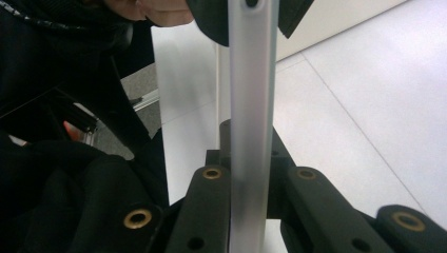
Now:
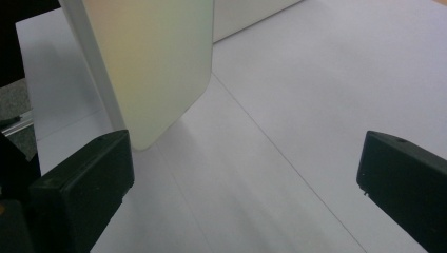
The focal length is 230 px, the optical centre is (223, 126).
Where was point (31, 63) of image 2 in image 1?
[160, 60]
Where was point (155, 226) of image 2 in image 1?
hidden
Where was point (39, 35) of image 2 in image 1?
[166, 36]
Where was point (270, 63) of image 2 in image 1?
[387, 64]
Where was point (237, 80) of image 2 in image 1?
[344, 82]
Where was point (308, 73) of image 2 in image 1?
[441, 76]
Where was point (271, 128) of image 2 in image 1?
[380, 138]
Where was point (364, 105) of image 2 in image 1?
out of view
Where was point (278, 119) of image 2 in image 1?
[391, 129]
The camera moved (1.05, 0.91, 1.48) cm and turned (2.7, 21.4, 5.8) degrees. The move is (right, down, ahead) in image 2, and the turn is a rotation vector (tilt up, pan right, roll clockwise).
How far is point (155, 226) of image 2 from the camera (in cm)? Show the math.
Match in image 1: hidden, so can't triangulate
Depth ≈ 18.3 cm
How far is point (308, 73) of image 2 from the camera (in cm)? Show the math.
Match in image 1: (441, 76)
Lens distortion: small
Without the rotation = (441, 76) rotated by (-2.7, -21.4, -5.8) degrees = (311, 84)
Shift in y = 84 - 73 = 11 px
Pixels from centre = 84 - 126 = -42 px
Depth = (focal length * move down - pixels from centre * move ahead) / shift = (230 * 0.91 - (-42) * 1.48) / 11 = (209.3 - (-62.16)) / 11 = 271.46 / 11 = 24.7 cm
